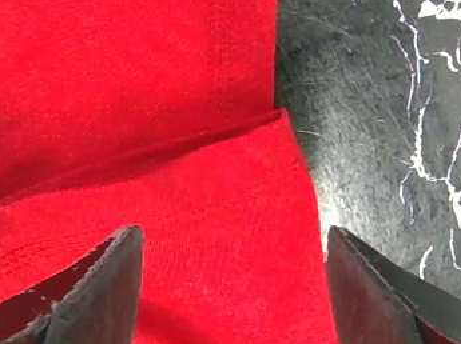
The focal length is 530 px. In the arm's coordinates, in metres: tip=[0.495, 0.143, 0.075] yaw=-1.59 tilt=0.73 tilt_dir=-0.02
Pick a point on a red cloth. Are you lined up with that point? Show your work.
Red cloth: at (40, 20)
Spot straight below the gripper: (232, 209)
Gap right in the picture ≈ -0.066 m
Gap up in the picture ≈ 0.068 m
Picture right, in the arm's axes = (cos(yaw), sin(yaw)) = (cos(-1.59), sin(-1.59)) = (-0.019, -1.000)
Picture up, in the arm's axes = (-sin(yaw), cos(yaw)) = (1.000, -0.019)
Move = gap right * picture right + gap up * picture up = -0.066 * (-0.019, -1.000) + 0.068 * (1.000, -0.019) = (0.069, 0.065) m
Target = tip + move = (0.495, 0.143) + (0.069, 0.065) = (0.564, 0.208) m
Length of the move = sqrt(0.069^2 + 0.065^2) = 0.095 m
Lined up (within 0.02 m)? 0.095 >= 0.02, so no
